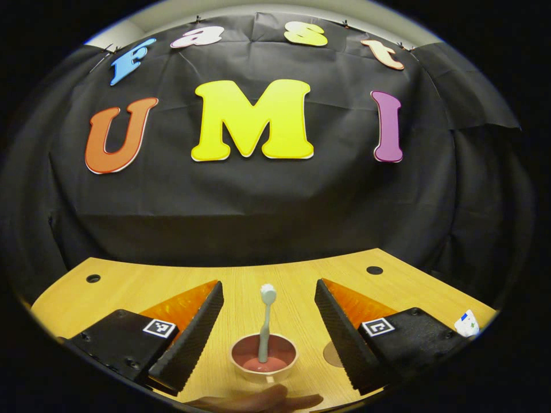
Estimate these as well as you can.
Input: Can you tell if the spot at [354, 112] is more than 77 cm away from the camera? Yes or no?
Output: No
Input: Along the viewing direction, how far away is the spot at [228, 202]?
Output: 45.3 cm or so.
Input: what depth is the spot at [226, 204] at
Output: I'd say 45.2 cm.
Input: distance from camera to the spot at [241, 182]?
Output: Looks like 45.4 cm.
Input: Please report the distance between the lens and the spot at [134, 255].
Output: It's 42.4 cm away.
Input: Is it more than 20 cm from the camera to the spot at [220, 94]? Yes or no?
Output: Yes
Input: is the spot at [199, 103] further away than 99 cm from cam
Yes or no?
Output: No
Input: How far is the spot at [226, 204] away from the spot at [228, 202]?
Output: Close to 0.7 cm.
